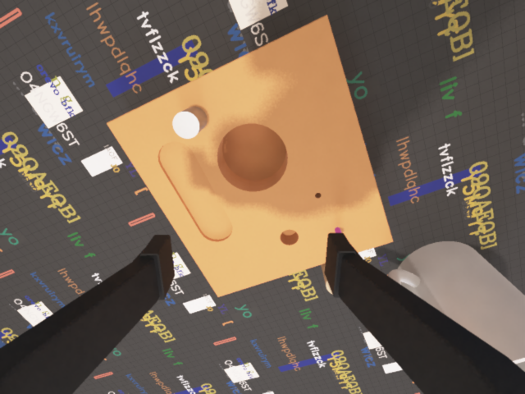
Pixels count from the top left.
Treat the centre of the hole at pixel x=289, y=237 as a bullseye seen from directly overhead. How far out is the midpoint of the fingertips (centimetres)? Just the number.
5.1
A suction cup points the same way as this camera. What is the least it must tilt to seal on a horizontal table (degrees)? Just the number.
25
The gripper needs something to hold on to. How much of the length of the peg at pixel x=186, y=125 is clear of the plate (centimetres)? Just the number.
2.2
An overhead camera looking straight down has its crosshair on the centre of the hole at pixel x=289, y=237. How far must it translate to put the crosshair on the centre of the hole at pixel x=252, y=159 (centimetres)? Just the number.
6.8
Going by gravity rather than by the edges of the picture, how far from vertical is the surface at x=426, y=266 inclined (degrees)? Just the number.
0
